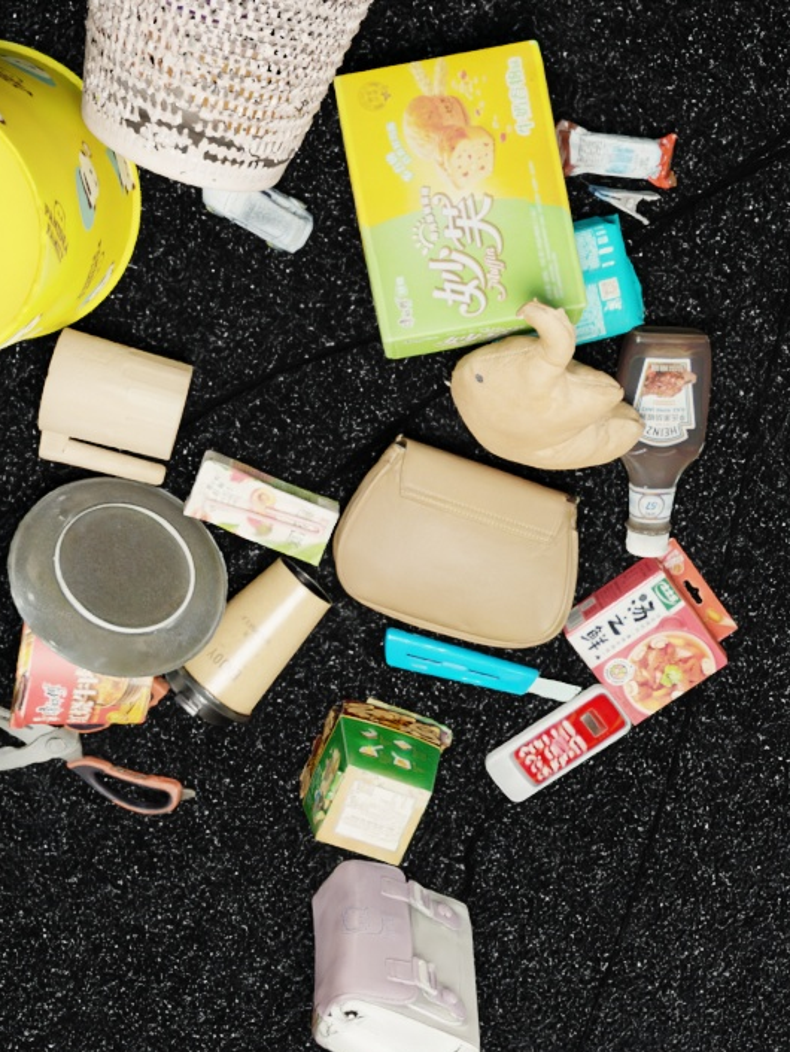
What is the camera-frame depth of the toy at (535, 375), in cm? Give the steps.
Edge pixels: (517, 311), (624, 454)
Actual size across the line of sight ≈ 13.9 cm
Apparent size = √((624 - 517)² + (454 - 311)²) = 179 px
Focal length ≈ 1370 px
Distance = focal length · actual size / apparent size = 1370 · 13.9 / 179 = 106.4 cm
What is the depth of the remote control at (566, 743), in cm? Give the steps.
Edge pixels: (496, 785), (617, 704)
Actual size across the line of sight ≈ 13.4 cm
Apparent size = √((617 - 496)² + (785 - 704)²) = 146 px
Distance = focal length · actual size / apparent size = 1370 · 13.4 / 146 = 125.7 cm
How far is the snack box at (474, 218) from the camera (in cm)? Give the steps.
Edge pixels: (431, 58), (486, 341)
Actual size across the line of sight ≈ 21.9 cm
Apparent size = √((486 - 431)² + (341 - 58)²) = 288 px
Distance = focal length · actual size / apparent size = 1370 · 21.9 / 288 = 104.2 cm
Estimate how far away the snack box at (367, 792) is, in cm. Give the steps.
Edge pixels: (395, 706), (343, 849)
Actual size across the line of sight ≈ 13.5 cm
Apparent size = √((395 - 343)² + (849 - 706)²) = 152 px
Distance = focal length · actual size / apparent size = 1370 · 13.5 / 152 = 121.7 cm
